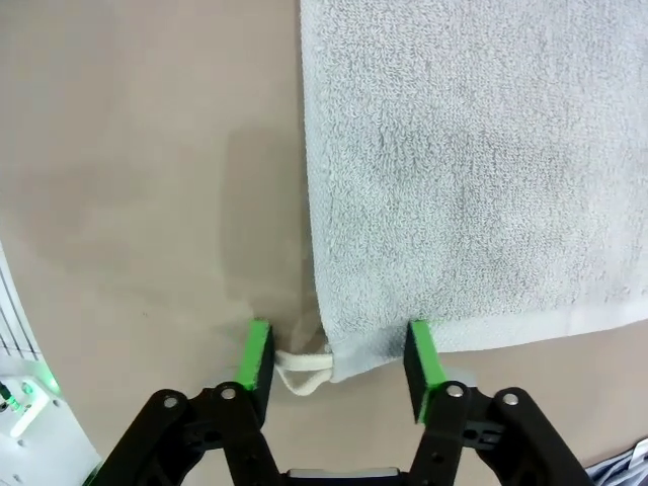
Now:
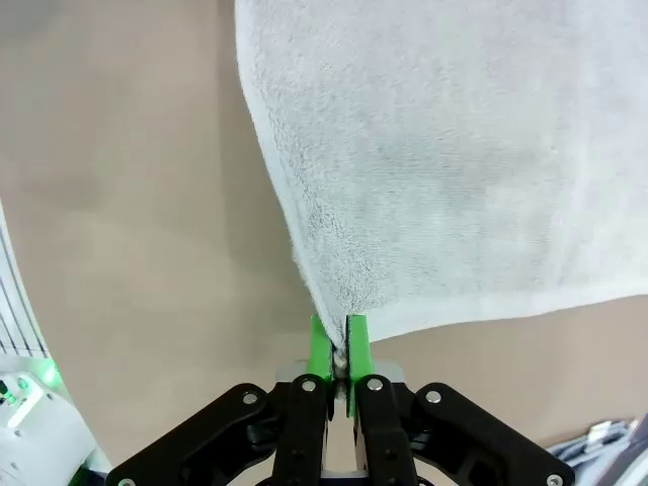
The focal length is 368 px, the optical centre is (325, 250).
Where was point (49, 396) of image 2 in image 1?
[55, 403]
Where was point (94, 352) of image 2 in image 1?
[105, 372]
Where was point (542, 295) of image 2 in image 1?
[626, 306]
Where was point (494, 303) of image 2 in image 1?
[582, 316]
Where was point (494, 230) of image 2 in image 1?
[594, 233]
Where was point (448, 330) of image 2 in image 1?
[533, 348]
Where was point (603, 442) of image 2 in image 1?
[644, 458]
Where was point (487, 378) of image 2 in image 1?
[560, 397]
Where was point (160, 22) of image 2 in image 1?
out of view
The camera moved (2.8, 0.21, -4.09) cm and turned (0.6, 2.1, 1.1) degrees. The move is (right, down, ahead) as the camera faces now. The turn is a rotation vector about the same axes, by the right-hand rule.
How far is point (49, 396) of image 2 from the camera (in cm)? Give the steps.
In image 1: (55, 403)
Lens distortion: too large to triangulate
Depth by eye ≈ 35.7 cm
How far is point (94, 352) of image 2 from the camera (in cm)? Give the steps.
In image 1: (105, 372)
Lens distortion: too large to triangulate
Depth by eye ≈ 19.9 cm
